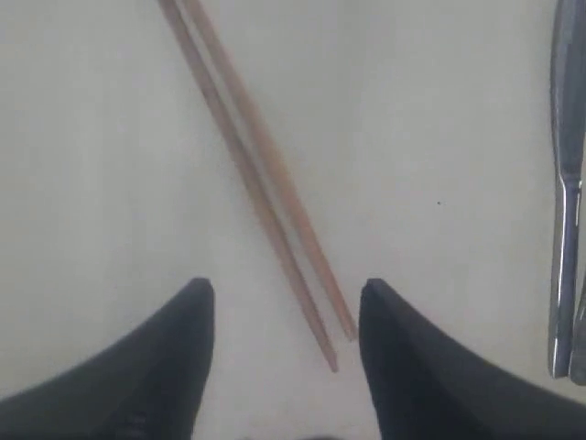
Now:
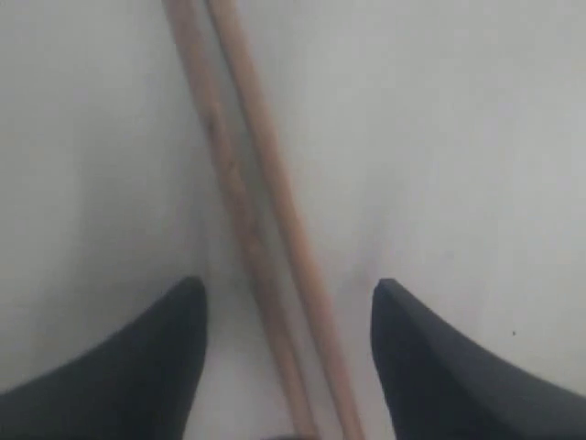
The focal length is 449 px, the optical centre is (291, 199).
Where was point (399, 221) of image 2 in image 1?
[330, 133]
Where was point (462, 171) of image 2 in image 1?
[373, 94]
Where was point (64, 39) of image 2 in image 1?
[108, 48]
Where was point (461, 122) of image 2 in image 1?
[367, 59]
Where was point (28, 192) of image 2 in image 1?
[102, 136]
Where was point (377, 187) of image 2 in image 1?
[311, 112]
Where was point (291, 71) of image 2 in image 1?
[241, 43]
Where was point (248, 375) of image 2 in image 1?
[241, 237]
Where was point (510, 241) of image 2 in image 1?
[418, 140]
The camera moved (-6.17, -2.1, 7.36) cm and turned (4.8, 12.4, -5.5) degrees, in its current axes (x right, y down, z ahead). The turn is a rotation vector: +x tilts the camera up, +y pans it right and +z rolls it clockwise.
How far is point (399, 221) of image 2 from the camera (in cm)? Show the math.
In image 1: (330, 133)
Lens distortion: small
With the camera's turn undone = (330, 133) rotated by (-4.8, -12.4, 5.5) degrees = (237, 170)
Disparity in x = 237 - 399 = -162 px
Pixels from centre = 237 - 291 = -54 px
Depth = (focal length * move right - pixels from centre * move ahead) / disparity = (449 * (-6.17) - (-54) * 7.36) / (-162) = (-2770.33 - (-397.44)) / (-162) = -2372.89 / (-162) = 14.6 cm
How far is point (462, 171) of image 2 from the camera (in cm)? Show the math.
In image 1: (373, 94)
Lens distortion: small
With the camera's turn undone = (373, 94) rotated by (-4.8, -12.4, 5.5) degrees = (282, 138)
Disparity in x = 282 - 462 = -180 px
Pixels from centre = 282 - 291 = -9 px
Depth = (focal length * move right - pixels from centre * move ahead) / disparity = (449 * (-6.17) - (-9) * 7.36) / (-180) = (-2770.33 - (-66.24)) / (-180) = -2704.09 / (-180) = 15.0 cm
